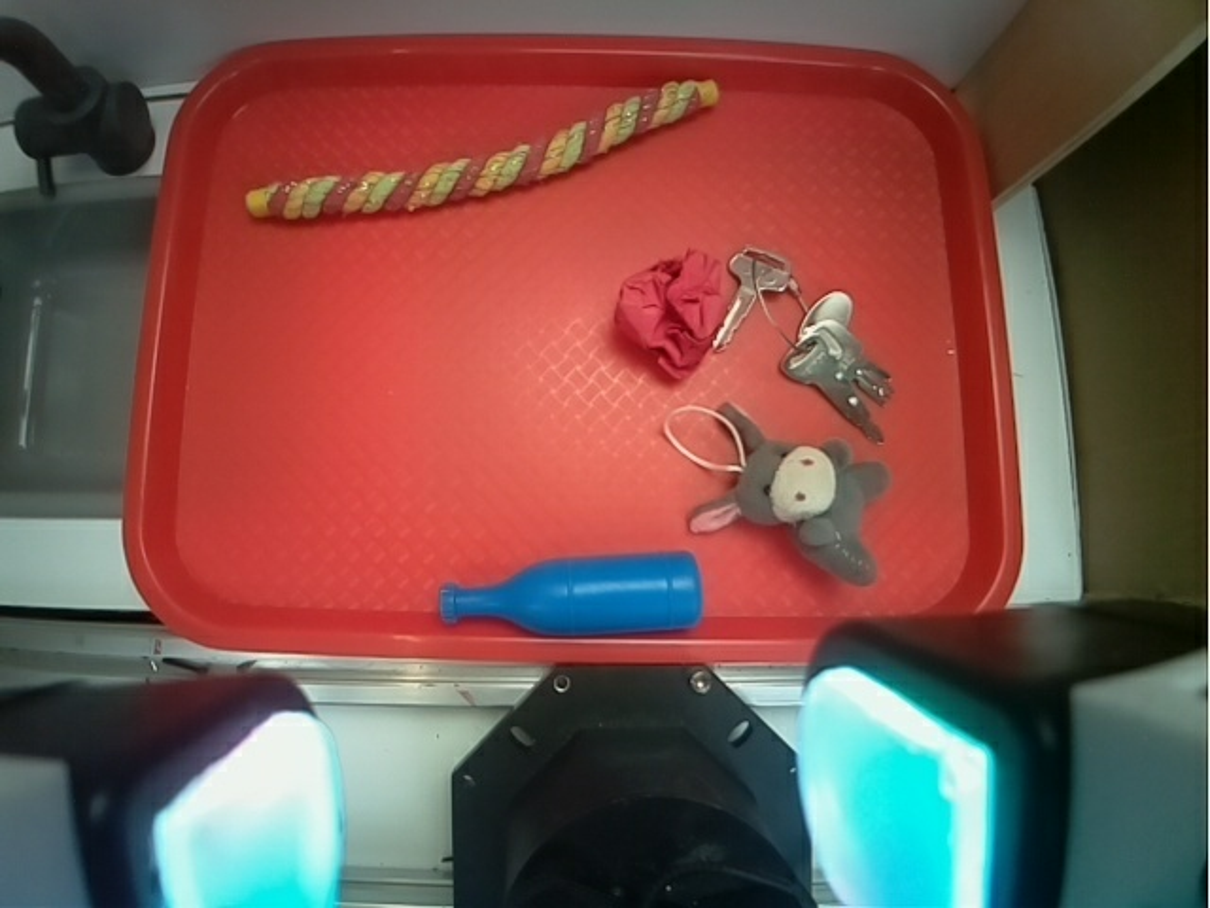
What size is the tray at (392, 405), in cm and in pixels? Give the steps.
Actual size ≈ 40.9 cm
Edge pixels: (141, 347), (1004, 352)
Size in the image = √((1004 - 141)² + (352 - 347)²) = 863 px
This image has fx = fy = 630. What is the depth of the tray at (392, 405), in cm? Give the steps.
Depth = focal length × actual size / size in the image = 630 × 40.9 / 863 = 29.9 cm
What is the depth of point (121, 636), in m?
0.279
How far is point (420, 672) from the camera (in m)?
0.278
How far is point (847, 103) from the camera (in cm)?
31.3
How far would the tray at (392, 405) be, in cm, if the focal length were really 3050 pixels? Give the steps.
Depth = focal length × actual size / size in the image = 3050 × 40.9 / 863 = 144.5 cm
